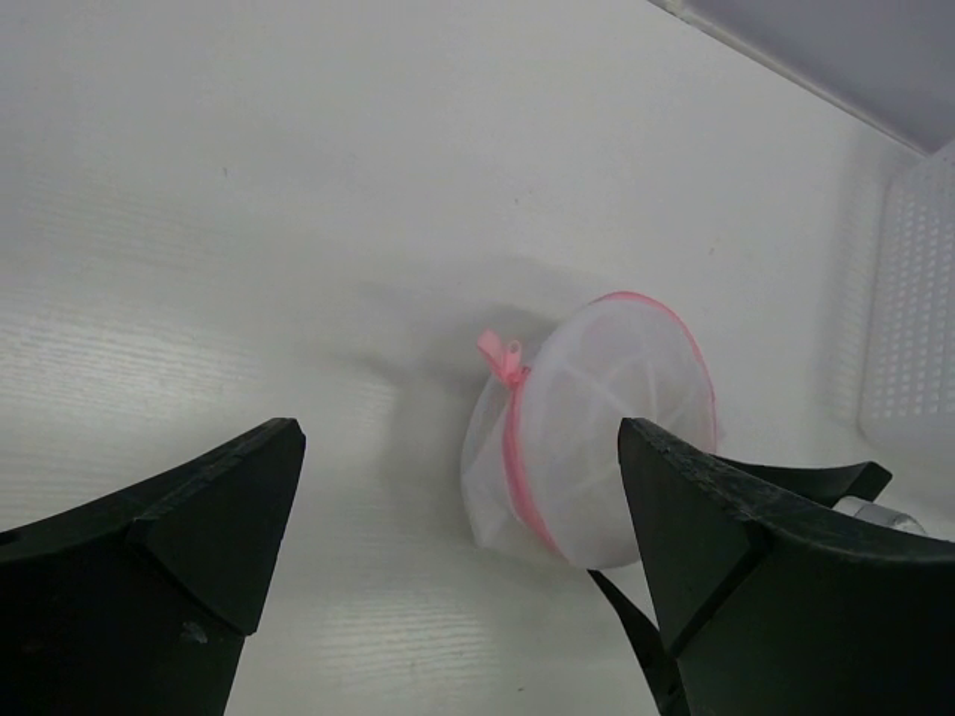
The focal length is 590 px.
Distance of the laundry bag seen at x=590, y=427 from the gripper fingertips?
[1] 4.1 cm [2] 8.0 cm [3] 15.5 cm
[3]
